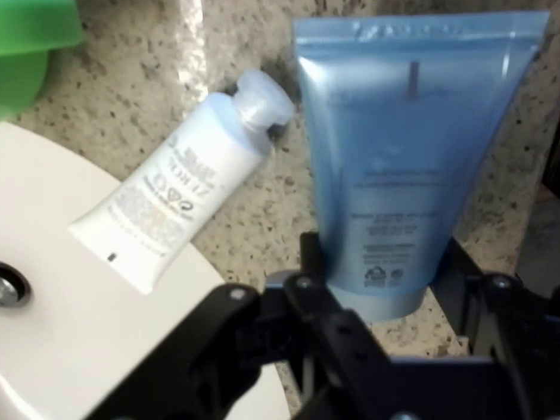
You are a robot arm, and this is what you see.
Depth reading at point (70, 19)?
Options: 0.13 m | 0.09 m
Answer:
0.13 m
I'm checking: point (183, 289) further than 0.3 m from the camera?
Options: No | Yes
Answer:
No
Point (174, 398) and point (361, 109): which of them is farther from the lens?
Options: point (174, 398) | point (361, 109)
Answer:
point (361, 109)
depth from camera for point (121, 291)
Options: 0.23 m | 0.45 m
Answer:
0.23 m
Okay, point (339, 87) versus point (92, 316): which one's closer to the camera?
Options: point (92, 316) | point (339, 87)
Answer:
point (339, 87)
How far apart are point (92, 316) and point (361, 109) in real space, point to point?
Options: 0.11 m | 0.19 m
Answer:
0.19 m
